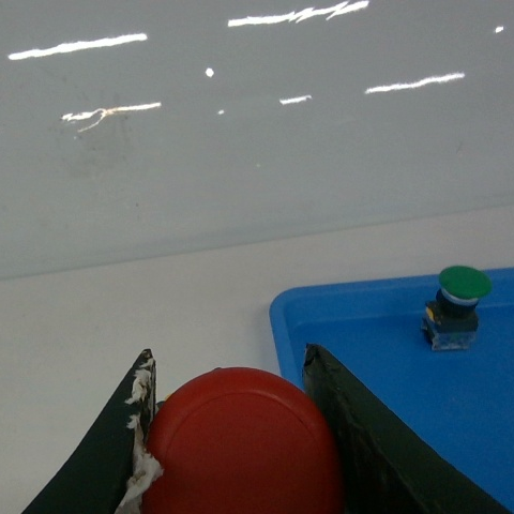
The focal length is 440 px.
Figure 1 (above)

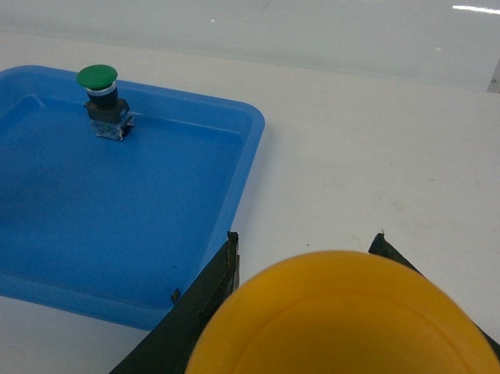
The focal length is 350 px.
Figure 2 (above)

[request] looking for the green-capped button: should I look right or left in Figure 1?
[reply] right
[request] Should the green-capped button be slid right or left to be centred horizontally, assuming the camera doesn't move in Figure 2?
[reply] right
